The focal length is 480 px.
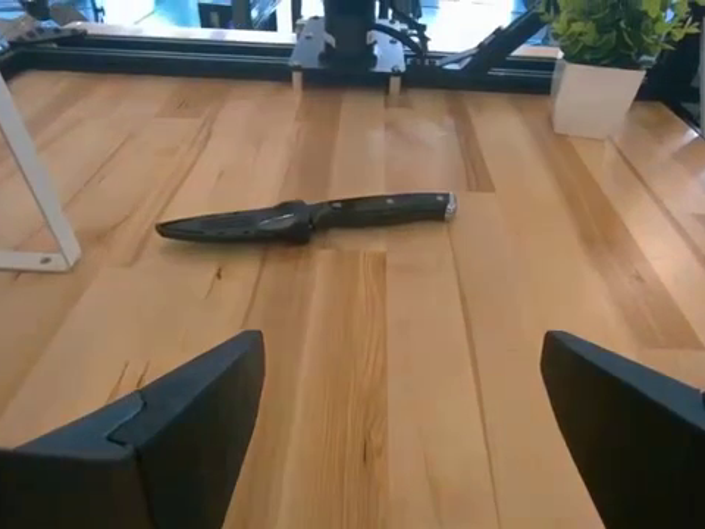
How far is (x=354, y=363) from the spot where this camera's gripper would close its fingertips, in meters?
0.137

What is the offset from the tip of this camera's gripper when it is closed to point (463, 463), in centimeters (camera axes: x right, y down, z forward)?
(3.4, 6.6, 9.3)

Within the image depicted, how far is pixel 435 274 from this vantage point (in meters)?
0.296

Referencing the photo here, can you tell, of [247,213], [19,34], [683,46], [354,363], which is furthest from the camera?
[19,34]

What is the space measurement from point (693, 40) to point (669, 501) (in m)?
0.578

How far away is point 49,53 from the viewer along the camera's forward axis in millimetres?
535

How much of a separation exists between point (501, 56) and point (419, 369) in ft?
1.350

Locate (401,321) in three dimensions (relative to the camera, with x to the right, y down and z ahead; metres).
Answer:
(0.028, 0.032, 0.265)

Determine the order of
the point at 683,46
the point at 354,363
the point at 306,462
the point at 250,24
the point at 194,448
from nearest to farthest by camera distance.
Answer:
the point at 194,448, the point at 306,462, the point at 354,363, the point at 683,46, the point at 250,24

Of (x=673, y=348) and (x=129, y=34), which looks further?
(x=129, y=34)

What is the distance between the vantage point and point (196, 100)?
0.491 m

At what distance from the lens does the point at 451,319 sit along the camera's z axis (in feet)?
0.874

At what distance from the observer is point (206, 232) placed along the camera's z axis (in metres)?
0.303

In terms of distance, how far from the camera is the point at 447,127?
0.459 meters

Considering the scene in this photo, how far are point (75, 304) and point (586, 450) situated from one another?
26.9 centimetres

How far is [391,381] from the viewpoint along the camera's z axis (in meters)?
0.234

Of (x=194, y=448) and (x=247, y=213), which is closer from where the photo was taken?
(x=194, y=448)

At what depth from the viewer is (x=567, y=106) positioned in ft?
1.426

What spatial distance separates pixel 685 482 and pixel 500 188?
0.332 meters

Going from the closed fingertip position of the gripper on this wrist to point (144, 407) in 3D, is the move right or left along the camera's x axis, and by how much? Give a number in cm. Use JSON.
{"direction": "left", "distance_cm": 4.3}

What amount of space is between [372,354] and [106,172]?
0.880 feet

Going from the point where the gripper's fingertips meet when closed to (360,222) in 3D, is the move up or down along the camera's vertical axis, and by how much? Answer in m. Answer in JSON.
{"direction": "up", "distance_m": 0.049}

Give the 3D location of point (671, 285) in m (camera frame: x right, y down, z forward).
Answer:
(0.202, 0.013, 0.292)

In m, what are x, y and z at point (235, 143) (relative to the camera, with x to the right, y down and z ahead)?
(-0.102, -0.106, 0.420)

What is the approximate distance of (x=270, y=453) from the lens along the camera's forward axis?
0.205m

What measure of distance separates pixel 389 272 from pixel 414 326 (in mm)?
46

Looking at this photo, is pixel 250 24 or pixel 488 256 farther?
pixel 250 24
